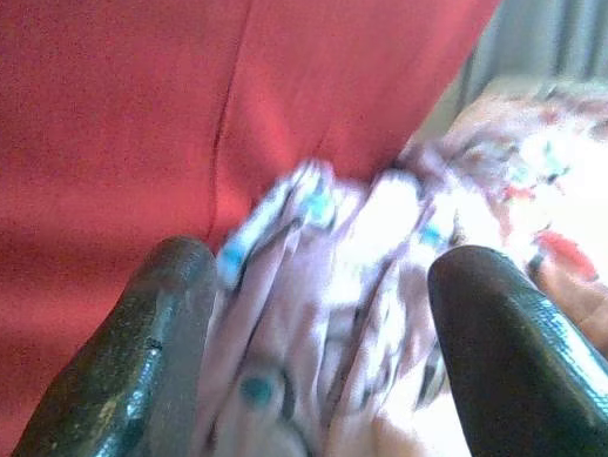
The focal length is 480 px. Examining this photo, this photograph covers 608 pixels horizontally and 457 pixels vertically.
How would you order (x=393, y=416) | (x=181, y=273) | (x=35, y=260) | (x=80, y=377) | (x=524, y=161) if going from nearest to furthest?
(x=80, y=377) → (x=181, y=273) → (x=35, y=260) → (x=393, y=416) → (x=524, y=161)

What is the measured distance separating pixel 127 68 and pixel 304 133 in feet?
0.920

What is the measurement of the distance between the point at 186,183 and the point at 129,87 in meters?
0.086

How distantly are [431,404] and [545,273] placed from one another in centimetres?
17.8

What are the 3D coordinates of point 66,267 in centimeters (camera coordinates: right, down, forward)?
(-10.8, 1.8, 21.0)

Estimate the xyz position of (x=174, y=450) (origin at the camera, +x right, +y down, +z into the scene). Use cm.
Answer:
(-1.9, 3.3, 6.9)

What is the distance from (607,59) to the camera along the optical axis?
142.1 centimetres

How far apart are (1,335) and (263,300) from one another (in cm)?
23.6

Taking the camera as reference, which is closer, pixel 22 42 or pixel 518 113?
pixel 22 42

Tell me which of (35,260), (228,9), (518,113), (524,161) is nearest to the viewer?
(35,260)

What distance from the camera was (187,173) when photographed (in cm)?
27.3

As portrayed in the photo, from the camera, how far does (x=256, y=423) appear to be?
38.4 cm

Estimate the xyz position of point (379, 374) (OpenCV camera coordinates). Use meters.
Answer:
(0.062, 0.121, 0.393)

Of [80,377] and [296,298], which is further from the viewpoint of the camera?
[296,298]

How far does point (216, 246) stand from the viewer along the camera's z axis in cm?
38.8

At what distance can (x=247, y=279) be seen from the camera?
418mm

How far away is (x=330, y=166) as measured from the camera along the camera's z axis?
23.74 inches

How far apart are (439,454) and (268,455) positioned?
0.136 metres

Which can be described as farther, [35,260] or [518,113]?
[518,113]

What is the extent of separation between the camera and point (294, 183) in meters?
0.492

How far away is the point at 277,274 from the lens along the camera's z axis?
420 millimetres

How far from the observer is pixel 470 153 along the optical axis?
2.929 ft

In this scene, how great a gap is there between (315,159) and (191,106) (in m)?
0.311
